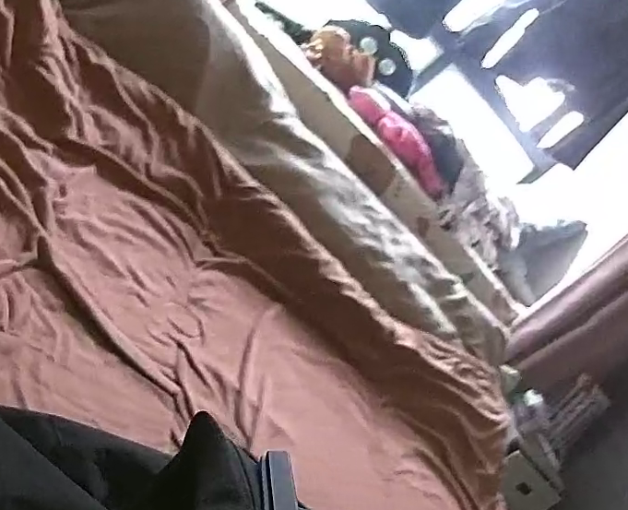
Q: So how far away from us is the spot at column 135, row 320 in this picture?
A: 58.8 cm
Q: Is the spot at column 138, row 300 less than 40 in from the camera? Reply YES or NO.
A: YES
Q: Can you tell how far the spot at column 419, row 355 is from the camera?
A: 104.2 cm
